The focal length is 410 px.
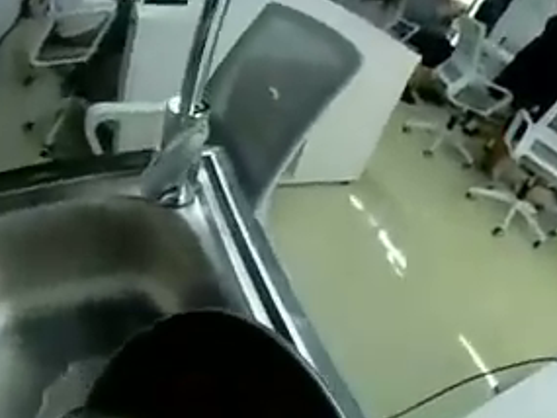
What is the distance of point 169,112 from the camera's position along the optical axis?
390 millimetres

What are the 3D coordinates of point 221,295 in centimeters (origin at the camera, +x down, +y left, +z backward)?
(7.5, 5.3, -37.1)

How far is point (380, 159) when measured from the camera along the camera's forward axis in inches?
98.59

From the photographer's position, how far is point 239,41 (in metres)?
0.955

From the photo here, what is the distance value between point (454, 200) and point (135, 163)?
2.247 meters

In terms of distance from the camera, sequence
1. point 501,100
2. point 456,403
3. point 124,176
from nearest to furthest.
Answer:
point 124,176 < point 456,403 < point 501,100

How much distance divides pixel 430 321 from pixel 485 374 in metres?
0.310

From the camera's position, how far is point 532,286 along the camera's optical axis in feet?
6.202

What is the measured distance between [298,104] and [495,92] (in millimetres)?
2308

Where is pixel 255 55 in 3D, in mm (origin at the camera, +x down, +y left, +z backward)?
(-342, 75, -889)

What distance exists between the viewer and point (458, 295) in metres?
1.689

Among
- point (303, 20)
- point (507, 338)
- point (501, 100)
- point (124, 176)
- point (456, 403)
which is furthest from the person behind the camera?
point (501, 100)

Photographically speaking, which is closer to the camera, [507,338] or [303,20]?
[303,20]

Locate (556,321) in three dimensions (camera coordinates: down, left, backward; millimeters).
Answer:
(532, -1399, -1702)

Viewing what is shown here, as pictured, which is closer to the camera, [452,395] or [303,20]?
[303,20]

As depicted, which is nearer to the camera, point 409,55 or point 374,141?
point 409,55

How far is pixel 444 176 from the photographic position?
2.567 m

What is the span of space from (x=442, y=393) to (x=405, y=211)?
106.3 centimetres

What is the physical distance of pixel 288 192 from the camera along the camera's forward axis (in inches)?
78.37

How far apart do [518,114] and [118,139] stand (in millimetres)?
2161

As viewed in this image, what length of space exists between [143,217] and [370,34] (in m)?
1.528

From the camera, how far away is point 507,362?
143.0 centimetres

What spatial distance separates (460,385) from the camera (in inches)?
50.81
